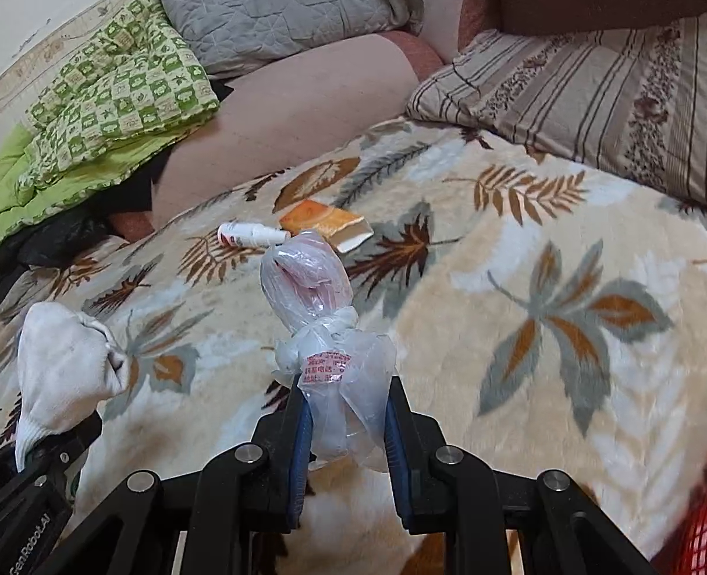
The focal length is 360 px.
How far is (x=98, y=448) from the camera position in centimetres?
21.7

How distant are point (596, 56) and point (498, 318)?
51.0 cm

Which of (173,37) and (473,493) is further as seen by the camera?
(173,37)

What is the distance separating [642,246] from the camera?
227 mm

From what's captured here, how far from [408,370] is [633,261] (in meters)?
0.202

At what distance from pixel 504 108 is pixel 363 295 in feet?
1.299

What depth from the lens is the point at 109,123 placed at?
1.589 ft

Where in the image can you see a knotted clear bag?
(333, 351)

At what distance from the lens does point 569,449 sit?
147 mm

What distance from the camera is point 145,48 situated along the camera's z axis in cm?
56.0

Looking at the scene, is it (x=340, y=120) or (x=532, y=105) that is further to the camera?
(x=340, y=120)

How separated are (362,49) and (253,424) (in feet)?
2.416

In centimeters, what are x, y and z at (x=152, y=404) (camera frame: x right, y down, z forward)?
(-16.4, 9.6, 24.9)

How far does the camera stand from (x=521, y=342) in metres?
0.209

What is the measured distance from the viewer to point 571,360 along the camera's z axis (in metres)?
0.185

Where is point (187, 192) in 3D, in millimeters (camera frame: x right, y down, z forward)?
(-307, -178, 598)

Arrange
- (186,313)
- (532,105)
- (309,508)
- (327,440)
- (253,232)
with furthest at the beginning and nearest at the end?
(532,105) → (253,232) → (186,313) → (309,508) → (327,440)

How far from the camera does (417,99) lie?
596mm
